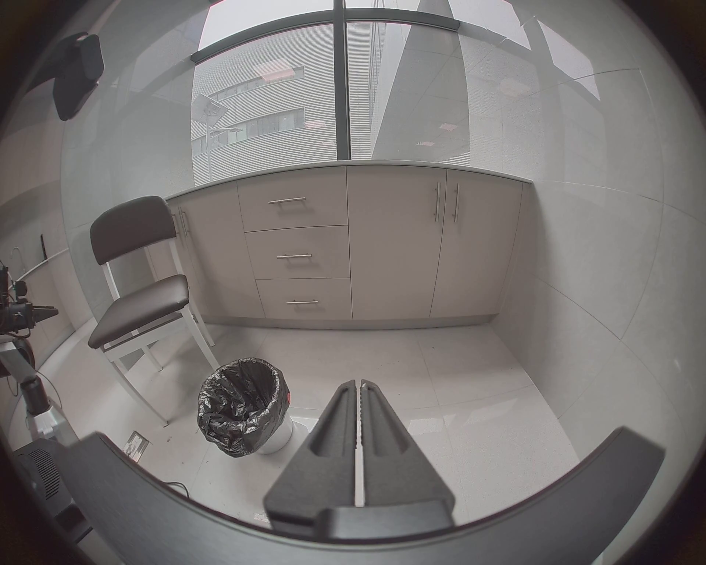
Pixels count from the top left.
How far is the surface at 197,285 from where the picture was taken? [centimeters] Somewhere near 86.8 centimeters.
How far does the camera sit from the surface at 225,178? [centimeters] That's 63.7 centimeters.
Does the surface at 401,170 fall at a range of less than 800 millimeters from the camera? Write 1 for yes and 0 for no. 1
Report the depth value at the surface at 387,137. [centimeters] It's about 93.7 centimeters away.
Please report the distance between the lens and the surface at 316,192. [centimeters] Around 66.3 centimeters.
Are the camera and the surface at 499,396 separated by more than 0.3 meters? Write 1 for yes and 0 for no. 1
